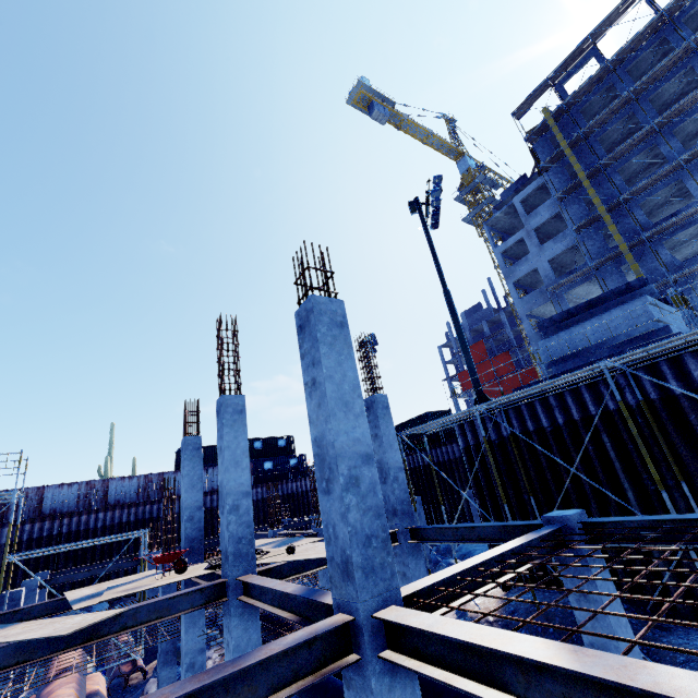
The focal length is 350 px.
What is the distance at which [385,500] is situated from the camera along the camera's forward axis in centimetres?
1098

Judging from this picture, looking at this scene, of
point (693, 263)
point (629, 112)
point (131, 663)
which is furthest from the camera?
point (629, 112)

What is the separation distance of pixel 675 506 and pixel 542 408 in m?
3.87

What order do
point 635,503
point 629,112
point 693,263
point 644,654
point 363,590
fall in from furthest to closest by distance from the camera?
point 629,112, point 693,263, point 635,503, point 644,654, point 363,590

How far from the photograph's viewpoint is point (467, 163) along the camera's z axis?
58531 millimetres

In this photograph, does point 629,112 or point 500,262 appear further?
point 500,262

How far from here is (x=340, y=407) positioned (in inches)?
189

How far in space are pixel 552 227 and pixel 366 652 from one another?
43815 mm

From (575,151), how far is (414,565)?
40177 mm

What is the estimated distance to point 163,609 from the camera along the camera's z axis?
22.8 ft

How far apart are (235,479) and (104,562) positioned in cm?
2049

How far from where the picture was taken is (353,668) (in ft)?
12.6

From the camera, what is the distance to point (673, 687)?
1.93m

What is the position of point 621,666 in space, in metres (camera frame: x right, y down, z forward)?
(1.70, 1.99, 2.19)

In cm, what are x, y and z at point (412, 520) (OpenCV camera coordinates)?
(195, 524, 1065)

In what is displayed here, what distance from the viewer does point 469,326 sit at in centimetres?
7581

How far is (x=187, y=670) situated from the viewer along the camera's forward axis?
10.2m

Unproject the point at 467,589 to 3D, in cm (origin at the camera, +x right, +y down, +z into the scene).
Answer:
(171, 347, 504)

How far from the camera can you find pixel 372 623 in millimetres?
3850

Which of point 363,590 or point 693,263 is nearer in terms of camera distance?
point 363,590

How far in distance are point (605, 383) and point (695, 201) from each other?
27.8 m

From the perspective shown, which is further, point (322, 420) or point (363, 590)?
point (322, 420)

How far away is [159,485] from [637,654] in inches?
1300
